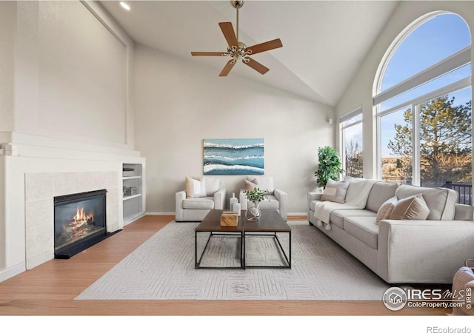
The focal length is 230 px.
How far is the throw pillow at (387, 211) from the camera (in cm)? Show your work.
Edges: (392, 196), (378, 223)
True size ≈ 34.2 cm
Size in pixels = √((392 − 378)² + (223 − 196)²) = 30 px
Depth = focal length × true size ÷ size in pixels = 230 × 34.2 ÷ 30 = 262.2 cm
